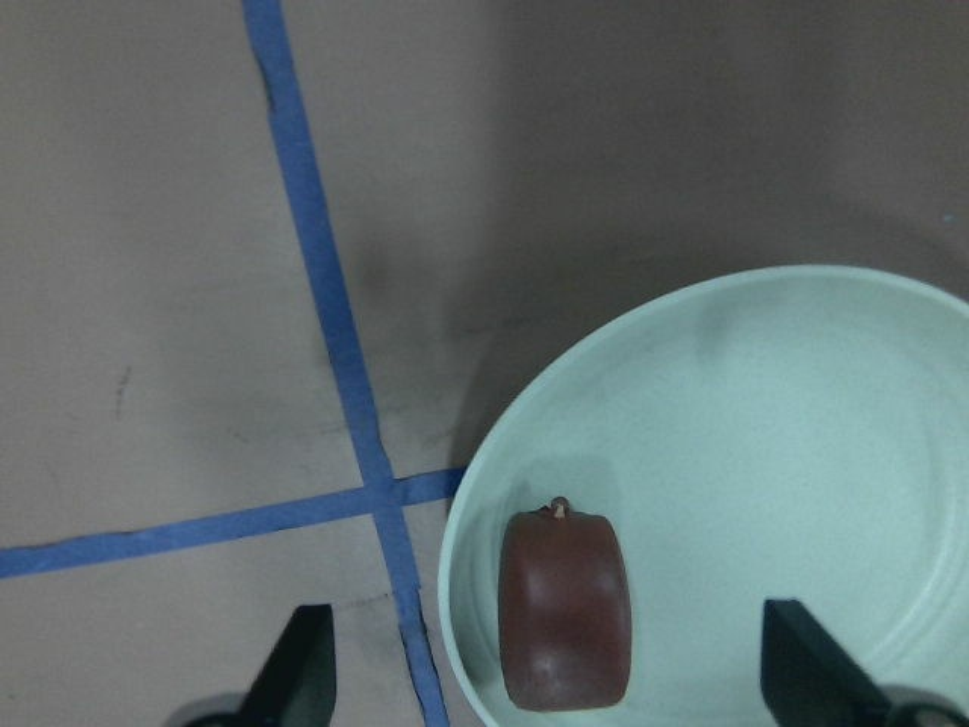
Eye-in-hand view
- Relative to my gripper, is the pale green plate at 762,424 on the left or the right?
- For the pale green plate at 762,424, it's right.
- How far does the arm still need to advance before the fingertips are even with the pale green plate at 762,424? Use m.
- Roughly 0.066 m.
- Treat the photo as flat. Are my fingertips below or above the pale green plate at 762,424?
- In the photo, the fingertips are below the pale green plate at 762,424.
